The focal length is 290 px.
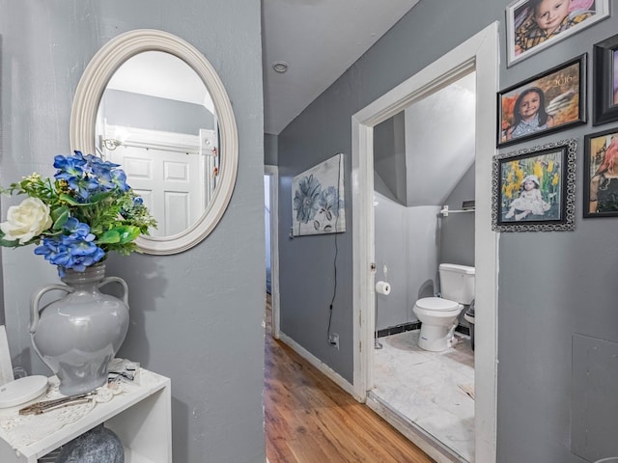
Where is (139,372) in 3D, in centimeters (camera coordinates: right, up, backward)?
(-47, -39, -80)

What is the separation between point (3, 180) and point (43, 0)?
55cm

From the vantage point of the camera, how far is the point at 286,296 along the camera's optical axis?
3.34m

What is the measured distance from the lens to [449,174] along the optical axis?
10.4ft

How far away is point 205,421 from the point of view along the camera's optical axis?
1.12 m

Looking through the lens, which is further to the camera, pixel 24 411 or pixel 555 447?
pixel 555 447

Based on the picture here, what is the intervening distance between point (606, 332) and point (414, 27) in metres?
1.63

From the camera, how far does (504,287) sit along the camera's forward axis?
119 cm

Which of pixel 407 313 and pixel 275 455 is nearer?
pixel 275 455

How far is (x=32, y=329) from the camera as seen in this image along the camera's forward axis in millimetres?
669

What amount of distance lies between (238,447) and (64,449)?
689 mm

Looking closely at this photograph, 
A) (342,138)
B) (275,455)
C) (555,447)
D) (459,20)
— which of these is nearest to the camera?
(555,447)

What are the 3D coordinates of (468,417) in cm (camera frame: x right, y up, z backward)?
(102, -118, -184)

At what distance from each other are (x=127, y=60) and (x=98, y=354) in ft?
3.02

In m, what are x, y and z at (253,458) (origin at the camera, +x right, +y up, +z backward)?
(-0.23, -0.95, -1.20)

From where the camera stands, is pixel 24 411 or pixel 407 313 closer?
pixel 24 411

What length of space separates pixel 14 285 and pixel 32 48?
27.5 inches

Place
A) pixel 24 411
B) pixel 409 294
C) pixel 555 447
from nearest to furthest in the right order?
pixel 24 411
pixel 555 447
pixel 409 294

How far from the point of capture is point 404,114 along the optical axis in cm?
258

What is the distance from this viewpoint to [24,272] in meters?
0.85

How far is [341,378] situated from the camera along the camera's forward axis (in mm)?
2322

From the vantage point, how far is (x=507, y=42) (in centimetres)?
115

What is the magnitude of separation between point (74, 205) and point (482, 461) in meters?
1.79
